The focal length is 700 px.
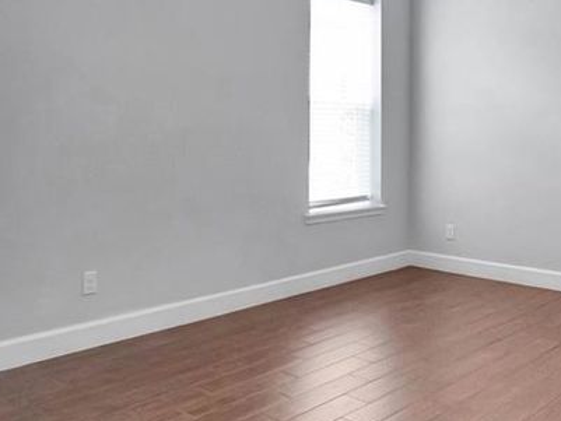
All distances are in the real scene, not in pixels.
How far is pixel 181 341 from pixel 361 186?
7.58 feet

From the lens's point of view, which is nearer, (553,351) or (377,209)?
(553,351)

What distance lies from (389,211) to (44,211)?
305cm

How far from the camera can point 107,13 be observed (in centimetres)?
400

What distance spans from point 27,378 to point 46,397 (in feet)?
0.98

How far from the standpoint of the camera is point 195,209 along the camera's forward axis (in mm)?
4547

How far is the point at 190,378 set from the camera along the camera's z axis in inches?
143

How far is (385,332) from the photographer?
4.30 meters

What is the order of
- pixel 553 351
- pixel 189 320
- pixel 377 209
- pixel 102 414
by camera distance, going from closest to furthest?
pixel 102 414 → pixel 553 351 → pixel 189 320 → pixel 377 209

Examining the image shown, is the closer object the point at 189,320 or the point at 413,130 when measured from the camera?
the point at 189,320

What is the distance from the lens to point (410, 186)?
6198 mm

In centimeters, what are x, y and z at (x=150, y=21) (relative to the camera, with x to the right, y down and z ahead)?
(-76, -113, 420)

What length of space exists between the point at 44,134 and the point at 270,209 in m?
1.70

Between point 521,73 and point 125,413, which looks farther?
point 521,73

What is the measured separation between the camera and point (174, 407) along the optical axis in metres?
3.30

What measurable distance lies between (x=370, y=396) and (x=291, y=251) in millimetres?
1960

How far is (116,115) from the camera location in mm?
4115

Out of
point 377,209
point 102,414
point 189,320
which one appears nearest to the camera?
point 102,414

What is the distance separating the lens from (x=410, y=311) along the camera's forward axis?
4.74 m

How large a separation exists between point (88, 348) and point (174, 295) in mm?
607

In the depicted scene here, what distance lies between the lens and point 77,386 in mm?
3580

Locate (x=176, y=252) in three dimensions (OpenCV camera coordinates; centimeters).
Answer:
(-62, 24, 447)

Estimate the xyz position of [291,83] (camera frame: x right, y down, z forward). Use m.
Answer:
(0.09, -0.93, 5.06)
